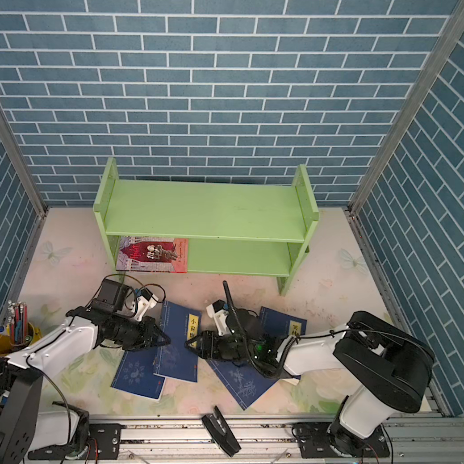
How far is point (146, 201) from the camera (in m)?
0.878
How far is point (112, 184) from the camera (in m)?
0.921
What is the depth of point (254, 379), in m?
0.838
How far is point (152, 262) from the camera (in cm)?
92.5
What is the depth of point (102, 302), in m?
0.716
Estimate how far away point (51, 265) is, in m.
1.087
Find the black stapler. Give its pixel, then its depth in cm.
(218, 428), 76.0 cm
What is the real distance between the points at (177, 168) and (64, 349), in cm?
76.1
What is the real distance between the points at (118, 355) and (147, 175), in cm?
61.8
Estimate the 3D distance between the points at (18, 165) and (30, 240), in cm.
27.7
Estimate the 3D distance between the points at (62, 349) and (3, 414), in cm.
12.5
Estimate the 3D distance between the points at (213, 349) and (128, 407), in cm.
25.6
